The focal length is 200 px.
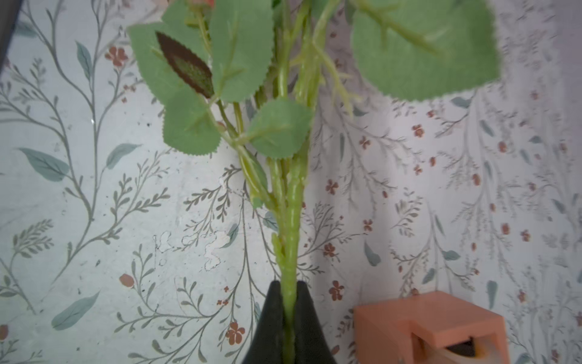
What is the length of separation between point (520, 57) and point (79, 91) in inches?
22.75

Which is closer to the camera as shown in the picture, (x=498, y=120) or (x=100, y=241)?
(x=100, y=241)

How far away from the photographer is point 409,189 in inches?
9.27

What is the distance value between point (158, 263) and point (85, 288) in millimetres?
48

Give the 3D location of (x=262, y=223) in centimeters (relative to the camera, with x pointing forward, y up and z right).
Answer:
(18.5, -3.8, -2.4)

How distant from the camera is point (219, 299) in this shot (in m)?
0.168

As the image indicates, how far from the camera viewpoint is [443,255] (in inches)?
9.35

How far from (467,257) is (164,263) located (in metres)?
0.330

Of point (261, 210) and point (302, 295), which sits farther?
point (261, 210)

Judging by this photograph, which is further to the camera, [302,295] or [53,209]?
[53,209]

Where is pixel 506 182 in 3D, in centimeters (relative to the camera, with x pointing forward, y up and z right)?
(28.3, -0.6, 30.3)

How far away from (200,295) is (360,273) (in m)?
0.151

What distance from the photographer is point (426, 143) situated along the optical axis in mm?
251

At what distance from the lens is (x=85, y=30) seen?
0.538 ft

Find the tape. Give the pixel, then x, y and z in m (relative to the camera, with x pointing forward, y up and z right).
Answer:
(441,328), at (0.162, -0.112, 0.122)

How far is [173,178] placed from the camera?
16.9 centimetres

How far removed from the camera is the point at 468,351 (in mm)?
166

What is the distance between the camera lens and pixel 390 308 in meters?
0.197
